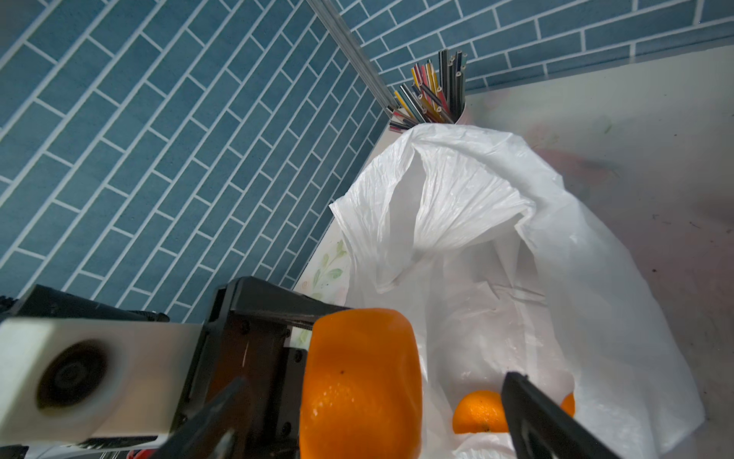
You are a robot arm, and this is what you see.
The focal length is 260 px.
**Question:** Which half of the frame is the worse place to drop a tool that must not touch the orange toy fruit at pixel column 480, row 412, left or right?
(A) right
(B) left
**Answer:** (A) right

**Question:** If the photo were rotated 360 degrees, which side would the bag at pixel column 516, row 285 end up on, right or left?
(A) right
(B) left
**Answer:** (A) right

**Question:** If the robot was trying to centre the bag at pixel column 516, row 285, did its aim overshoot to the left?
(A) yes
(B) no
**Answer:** (A) yes

